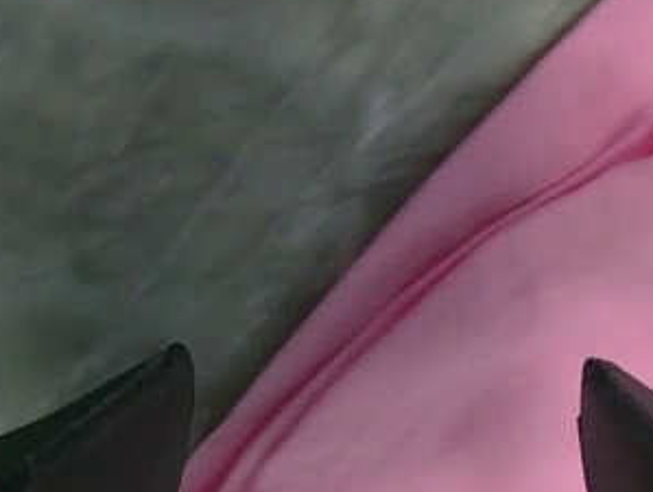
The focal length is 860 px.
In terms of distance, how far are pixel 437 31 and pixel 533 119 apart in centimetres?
2.7

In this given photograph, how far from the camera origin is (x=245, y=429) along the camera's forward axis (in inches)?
6.74

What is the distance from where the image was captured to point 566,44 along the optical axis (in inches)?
6.10

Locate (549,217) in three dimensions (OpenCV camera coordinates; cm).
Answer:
(4.6, -0.6, 17.2)

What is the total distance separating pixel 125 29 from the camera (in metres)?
0.13

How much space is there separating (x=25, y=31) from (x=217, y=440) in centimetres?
8.4

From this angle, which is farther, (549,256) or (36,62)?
(549,256)

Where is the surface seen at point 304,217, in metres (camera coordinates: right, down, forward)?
(-0.004, -0.005, 0.154)

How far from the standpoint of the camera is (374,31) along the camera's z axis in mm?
143

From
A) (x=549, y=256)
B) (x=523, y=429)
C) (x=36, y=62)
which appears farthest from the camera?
(x=523, y=429)

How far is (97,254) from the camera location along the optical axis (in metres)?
0.14

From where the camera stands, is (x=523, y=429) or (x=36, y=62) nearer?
(x=36, y=62)

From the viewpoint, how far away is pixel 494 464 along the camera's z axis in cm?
20.1

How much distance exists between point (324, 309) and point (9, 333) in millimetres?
55

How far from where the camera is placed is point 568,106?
161mm

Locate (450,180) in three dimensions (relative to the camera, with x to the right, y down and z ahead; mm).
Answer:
(24, -12, 160)

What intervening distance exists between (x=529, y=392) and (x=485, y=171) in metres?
0.06

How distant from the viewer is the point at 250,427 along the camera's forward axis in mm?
172

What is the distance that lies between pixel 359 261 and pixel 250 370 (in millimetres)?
30

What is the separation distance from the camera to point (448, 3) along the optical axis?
0.474ft

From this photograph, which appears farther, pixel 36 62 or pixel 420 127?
pixel 420 127

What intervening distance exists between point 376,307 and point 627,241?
59 millimetres

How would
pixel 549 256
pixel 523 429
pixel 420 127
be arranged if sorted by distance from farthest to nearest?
pixel 523 429
pixel 549 256
pixel 420 127
